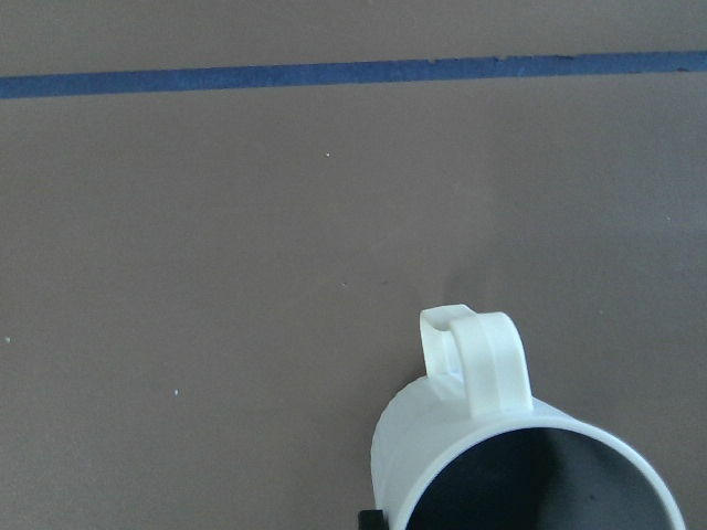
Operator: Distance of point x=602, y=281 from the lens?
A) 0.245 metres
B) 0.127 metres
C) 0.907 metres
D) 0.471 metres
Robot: A) 0.245 metres
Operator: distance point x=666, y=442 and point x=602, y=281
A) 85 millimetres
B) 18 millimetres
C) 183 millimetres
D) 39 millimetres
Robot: A) 85 millimetres
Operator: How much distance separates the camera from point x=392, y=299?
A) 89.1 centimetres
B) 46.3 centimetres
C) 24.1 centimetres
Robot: C) 24.1 centimetres
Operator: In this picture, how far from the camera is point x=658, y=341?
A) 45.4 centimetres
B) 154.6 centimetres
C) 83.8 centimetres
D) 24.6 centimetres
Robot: D) 24.6 centimetres
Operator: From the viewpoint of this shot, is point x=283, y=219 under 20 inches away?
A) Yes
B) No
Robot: A) Yes
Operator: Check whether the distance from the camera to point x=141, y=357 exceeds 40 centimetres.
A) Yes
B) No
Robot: B) No
